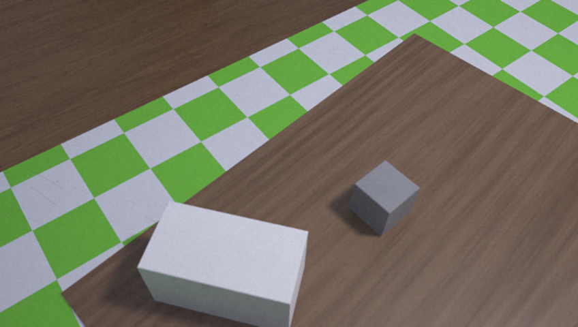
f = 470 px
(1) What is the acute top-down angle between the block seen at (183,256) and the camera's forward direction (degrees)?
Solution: 78
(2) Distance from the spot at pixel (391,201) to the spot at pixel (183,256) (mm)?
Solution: 110
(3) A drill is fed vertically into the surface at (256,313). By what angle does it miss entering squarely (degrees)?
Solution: 90
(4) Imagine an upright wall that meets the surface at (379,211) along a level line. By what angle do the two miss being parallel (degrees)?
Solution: 0
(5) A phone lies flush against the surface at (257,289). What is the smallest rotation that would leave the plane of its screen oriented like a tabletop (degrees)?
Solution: 0
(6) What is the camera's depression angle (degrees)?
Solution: 52
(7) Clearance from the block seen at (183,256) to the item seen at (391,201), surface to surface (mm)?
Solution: 45
